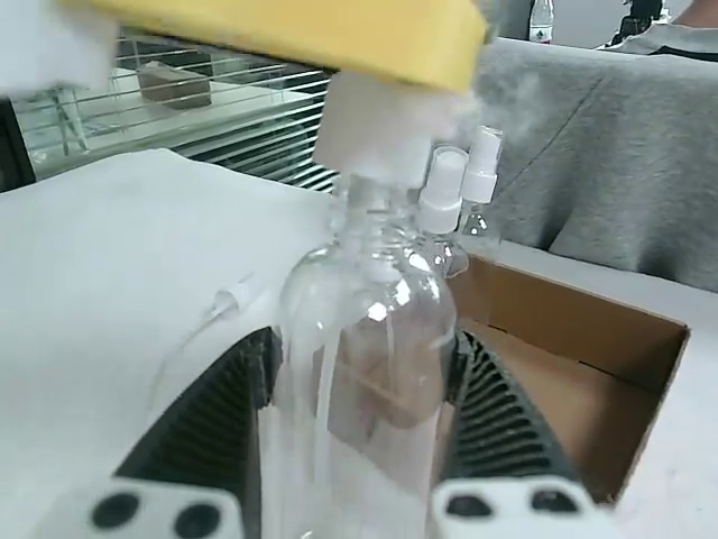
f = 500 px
1. Give me the depth of the spot at (x=527, y=153). I need it in m. Digits only.
0.434
2. Tell me the distance from the viewpoint to the spot at (x=118, y=266). I need it in m. Digits only.
0.443
3. Report the point-to-point distance between the spot at (x=222, y=212) and the spot at (x=651, y=390). I need it in m. Digits only.
0.427
4. Give me the depth of the spot at (x=222, y=212). I need it in m. Digits only.
0.545
